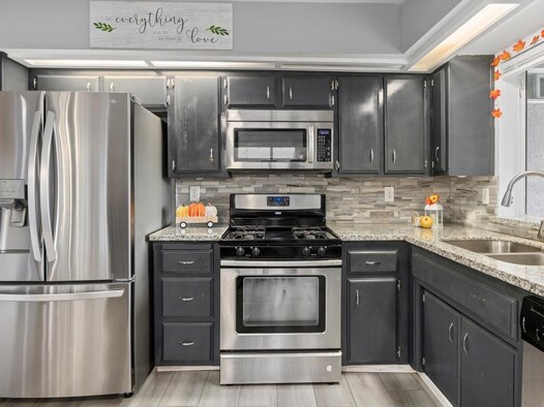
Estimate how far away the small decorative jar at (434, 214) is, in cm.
295.1
